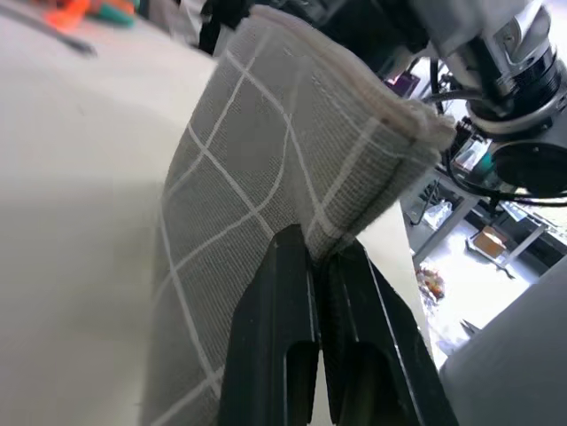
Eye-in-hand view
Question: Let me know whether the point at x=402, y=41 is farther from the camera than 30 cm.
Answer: nope

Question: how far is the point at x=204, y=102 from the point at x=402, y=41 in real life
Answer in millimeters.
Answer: 107 mm

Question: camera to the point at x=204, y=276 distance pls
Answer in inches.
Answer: 4.7 in

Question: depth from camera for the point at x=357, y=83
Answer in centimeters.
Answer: 7.6 cm

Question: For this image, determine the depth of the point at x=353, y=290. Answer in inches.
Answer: 2.5 in

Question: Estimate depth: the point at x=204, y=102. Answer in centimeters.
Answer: 18.1 cm

